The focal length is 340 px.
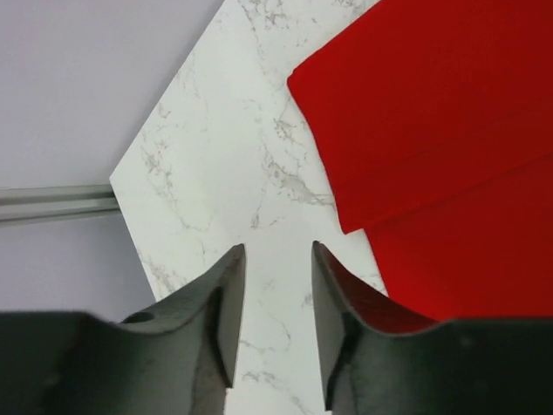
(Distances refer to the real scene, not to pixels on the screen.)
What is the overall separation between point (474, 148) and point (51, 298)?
1.317ft

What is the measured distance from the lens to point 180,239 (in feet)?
1.089

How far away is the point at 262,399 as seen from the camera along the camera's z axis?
28.3 centimetres

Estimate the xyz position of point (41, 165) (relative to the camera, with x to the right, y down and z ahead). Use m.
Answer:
(-0.236, -0.043, 0.344)

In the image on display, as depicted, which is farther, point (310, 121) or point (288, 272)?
point (288, 272)

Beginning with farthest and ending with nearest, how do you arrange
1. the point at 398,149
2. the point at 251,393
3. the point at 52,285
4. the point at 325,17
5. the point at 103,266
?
1. the point at 103,266
2. the point at 52,285
3. the point at 251,393
4. the point at 325,17
5. the point at 398,149

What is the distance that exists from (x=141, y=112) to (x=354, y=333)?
1.097ft

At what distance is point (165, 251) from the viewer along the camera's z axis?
35.0 cm

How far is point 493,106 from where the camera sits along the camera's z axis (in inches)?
6.30

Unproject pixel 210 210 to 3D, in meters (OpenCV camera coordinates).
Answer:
(-0.057, 0.003, 0.300)

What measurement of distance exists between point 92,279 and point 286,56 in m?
0.327

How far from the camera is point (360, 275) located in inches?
8.47

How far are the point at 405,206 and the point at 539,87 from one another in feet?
0.263

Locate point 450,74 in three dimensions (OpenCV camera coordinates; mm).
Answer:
(88, -67, 170)

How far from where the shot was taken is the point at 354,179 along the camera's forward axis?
20.6cm

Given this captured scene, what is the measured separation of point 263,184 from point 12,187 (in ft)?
0.919

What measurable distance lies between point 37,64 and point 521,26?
0.300 meters

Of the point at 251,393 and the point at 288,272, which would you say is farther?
the point at 251,393

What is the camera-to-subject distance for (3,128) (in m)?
0.285

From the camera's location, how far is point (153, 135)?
0.342 m

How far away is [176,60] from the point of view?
0.997 feet

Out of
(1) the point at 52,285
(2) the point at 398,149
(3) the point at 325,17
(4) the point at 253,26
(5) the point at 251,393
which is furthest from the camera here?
(1) the point at 52,285
